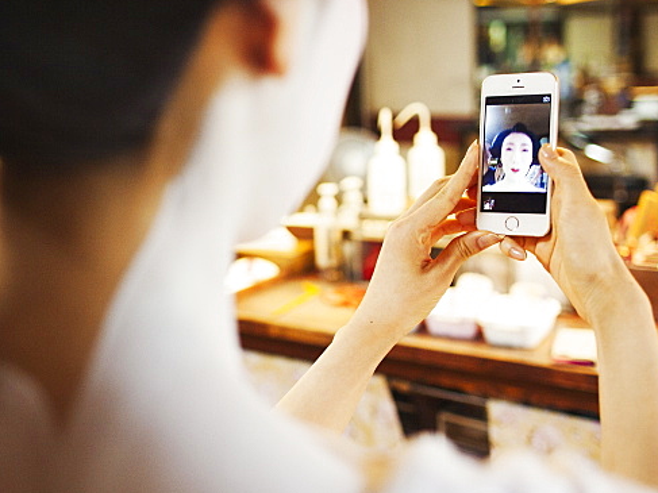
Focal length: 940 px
Input: For my depth test, please say which of the white smartphone at pixel [516, 153] and the pump dispenser bottle at pixel [387, 172] is the farther object.
Output: My answer is the pump dispenser bottle.
Input: How far is point [50, 222] from where the picture was taken?
Output: Close to 18.4 inches.
Input: Please compare point [589, 253] and point [237, 26] and say which is nearer to the camera.
Output: That would be point [237, 26].
